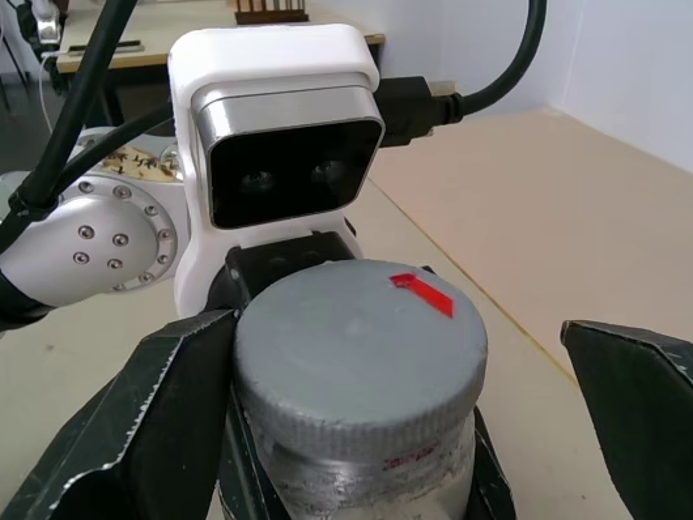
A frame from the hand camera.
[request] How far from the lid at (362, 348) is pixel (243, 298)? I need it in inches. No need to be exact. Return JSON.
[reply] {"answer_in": 2}
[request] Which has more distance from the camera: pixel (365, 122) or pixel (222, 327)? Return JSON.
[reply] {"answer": "pixel (365, 122)"}
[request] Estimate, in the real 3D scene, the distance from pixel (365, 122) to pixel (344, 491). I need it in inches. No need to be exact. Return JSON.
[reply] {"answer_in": 3}
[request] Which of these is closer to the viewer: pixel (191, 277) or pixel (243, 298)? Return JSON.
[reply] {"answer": "pixel (243, 298)"}
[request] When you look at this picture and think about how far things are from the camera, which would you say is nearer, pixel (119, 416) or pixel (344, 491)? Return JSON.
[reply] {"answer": "pixel (119, 416)"}
